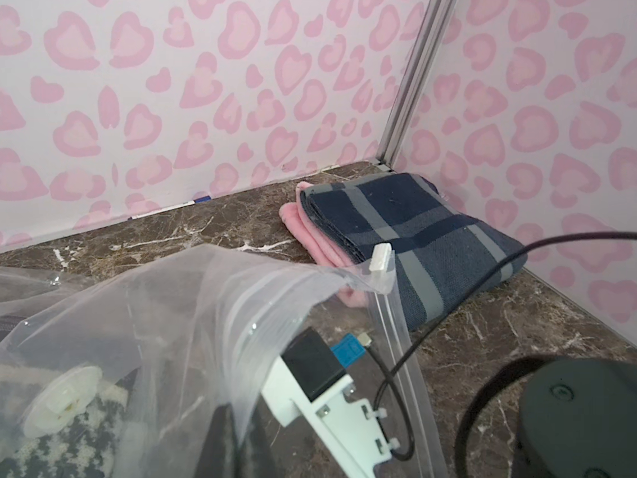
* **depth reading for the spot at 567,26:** 0.637 m.
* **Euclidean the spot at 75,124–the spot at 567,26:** 0.726 m.
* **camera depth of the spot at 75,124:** 0.431 m.
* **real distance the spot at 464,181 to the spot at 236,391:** 0.797 m.
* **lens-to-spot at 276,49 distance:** 0.572 m.
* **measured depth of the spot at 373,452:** 0.218 m.
